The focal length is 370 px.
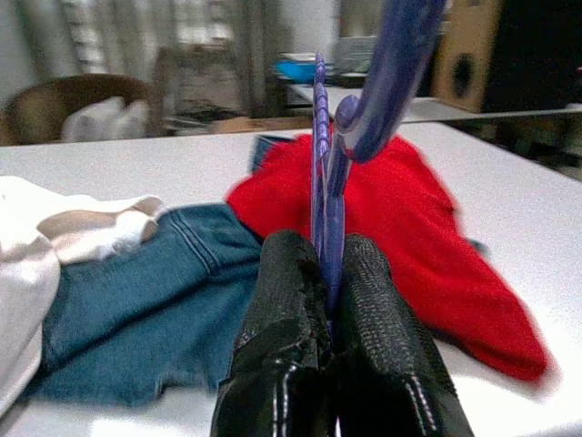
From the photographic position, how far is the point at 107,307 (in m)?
0.260

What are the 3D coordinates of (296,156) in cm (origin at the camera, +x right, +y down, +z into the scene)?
(0.4, -5.4, 33.0)

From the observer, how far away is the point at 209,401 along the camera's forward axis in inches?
8.53

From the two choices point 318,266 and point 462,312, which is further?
point 462,312

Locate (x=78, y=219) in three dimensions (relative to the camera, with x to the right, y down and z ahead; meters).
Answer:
(-0.178, 0.003, 0.305)

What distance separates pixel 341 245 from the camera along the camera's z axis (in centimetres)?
7.9

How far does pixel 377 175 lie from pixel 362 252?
220 mm

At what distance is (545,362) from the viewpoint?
220 millimetres

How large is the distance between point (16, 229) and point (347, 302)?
263mm

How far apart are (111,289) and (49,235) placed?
0.256ft

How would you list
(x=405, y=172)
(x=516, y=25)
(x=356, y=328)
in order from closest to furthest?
1. (x=356, y=328)
2. (x=405, y=172)
3. (x=516, y=25)

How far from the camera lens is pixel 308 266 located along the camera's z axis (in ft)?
0.243

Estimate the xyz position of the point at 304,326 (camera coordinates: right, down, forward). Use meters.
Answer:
(0.002, 0.018, 0.059)

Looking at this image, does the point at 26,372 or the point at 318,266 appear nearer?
the point at 318,266

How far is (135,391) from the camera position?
0.217 metres

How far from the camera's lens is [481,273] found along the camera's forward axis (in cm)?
25.0

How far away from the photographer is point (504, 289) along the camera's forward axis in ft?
0.794

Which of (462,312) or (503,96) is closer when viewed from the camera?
(462,312)

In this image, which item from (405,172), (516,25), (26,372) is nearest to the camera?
(26,372)

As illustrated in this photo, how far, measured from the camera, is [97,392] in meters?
0.217

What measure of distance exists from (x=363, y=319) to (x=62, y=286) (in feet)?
0.912

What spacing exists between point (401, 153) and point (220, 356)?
213 mm
